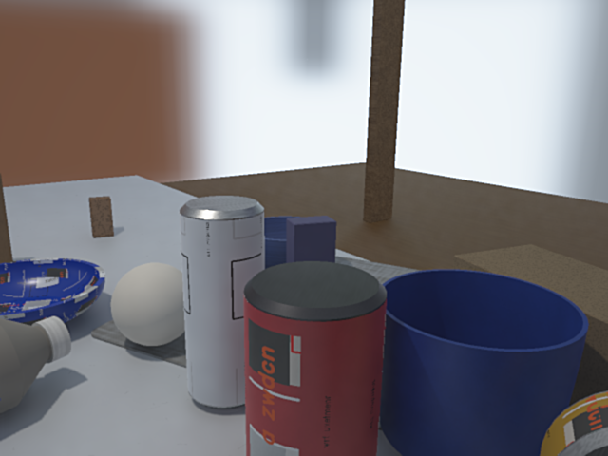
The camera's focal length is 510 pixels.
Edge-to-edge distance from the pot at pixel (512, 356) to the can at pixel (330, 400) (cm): 0.6
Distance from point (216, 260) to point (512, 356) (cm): 17.0
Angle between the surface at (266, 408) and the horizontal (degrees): 90
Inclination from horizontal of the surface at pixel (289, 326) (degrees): 90
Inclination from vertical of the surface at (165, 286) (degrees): 43
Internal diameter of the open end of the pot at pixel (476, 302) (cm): 11.3
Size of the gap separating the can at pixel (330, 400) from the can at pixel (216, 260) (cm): 2.6
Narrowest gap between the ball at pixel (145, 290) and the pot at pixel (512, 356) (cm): 15.7
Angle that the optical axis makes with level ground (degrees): 15
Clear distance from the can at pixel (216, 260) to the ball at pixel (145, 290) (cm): 3.8
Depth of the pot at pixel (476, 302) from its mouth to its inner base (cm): 7.6
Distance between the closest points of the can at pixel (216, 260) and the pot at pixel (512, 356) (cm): 7.4
